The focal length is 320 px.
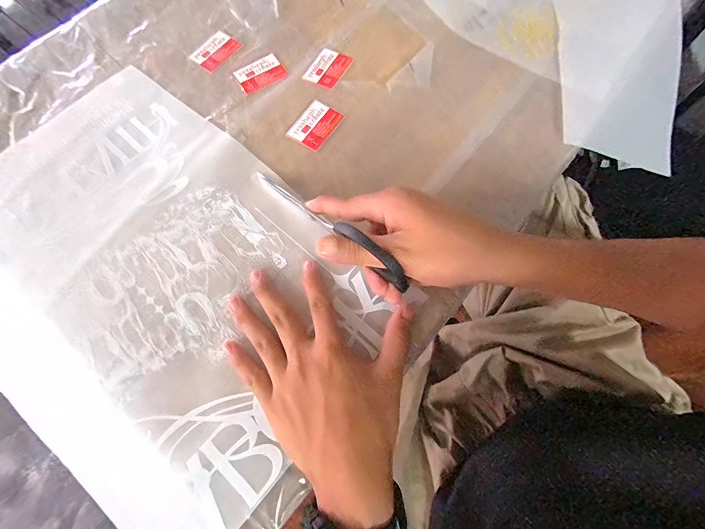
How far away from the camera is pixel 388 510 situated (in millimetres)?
202

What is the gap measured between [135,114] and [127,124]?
0.046 feet

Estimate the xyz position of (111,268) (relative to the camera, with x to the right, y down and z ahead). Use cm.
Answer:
(-21.5, 0.4, 29.1)

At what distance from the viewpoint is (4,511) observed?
86.7 cm

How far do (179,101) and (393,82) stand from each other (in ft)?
0.760

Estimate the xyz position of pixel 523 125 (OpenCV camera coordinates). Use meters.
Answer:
(0.173, -0.141, 0.329)

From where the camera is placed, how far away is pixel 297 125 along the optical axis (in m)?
0.337

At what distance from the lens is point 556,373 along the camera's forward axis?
0.383 metres

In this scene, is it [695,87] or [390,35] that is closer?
[390,35]

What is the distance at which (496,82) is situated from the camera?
347 millimetres

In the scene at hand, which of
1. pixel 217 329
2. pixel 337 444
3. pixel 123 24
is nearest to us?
pixel 337 444

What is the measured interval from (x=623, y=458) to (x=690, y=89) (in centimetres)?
84.2

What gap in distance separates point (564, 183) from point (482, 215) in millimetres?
172

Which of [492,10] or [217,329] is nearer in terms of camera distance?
[217,329]

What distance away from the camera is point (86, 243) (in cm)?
29.6

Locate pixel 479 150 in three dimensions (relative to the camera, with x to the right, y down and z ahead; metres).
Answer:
(0.126, -0.114, 0.323)

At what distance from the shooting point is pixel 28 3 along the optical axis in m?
1.606

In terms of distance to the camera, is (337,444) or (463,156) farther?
(463,156)

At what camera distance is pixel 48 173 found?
322 millimetres

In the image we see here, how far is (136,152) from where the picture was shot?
331 millimetres

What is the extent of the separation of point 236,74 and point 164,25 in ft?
0.421

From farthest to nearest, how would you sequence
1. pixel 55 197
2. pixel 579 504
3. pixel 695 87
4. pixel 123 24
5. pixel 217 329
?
pixel 695 87 → pixel 123 24 → pixel 579 504 → pixel 55 197 → pixel 217 329

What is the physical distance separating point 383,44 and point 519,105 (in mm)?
167
